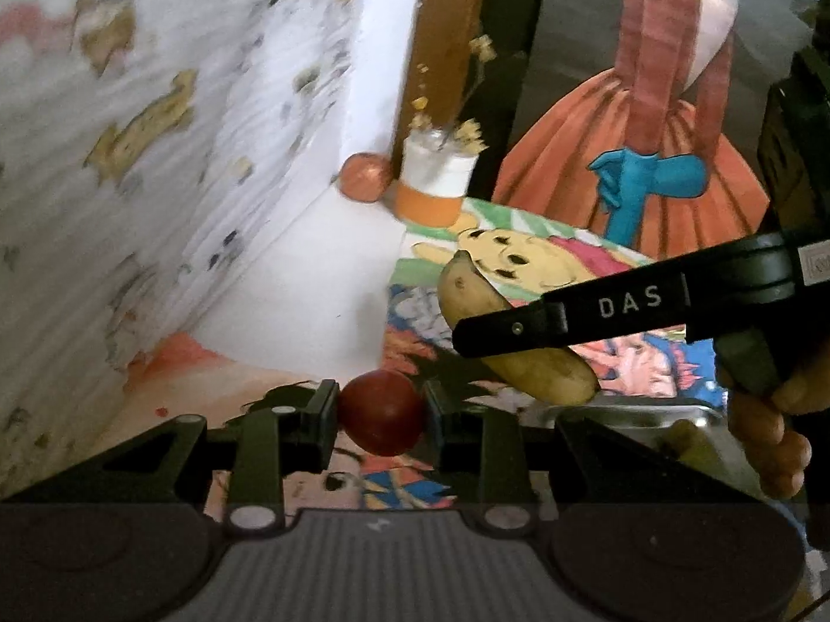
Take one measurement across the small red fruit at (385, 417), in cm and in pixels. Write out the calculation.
Physical span ≈ 2.9 cm
Edge pixels: (358, 376), (407, 450)
Span in pixels = √((407 - 358)² + (450 - 376)²) = 89 px
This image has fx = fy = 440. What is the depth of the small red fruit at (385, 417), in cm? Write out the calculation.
Distance = focal length × physical span / span in pixels = 440 × 2.9 / 89 = 14.3 cm
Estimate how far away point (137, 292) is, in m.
0.179
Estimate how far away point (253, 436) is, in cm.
8.7
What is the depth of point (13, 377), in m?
0.106
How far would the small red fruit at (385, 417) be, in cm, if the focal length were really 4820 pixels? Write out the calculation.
Distance = focal length × physical span / span in pixels = 4820 × 2.9 / 89 = 157.1 cm
